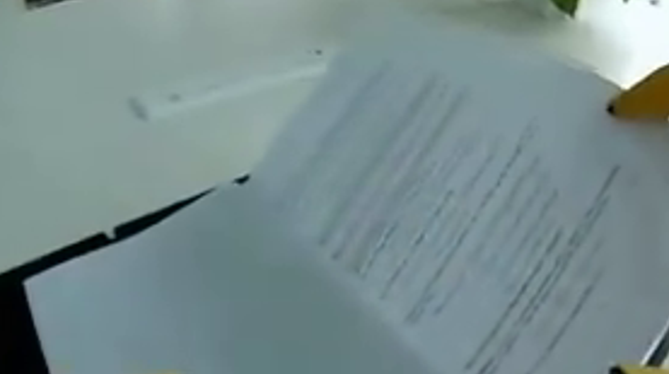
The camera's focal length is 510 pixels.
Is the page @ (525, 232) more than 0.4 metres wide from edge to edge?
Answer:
no
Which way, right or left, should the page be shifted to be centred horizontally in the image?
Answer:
left
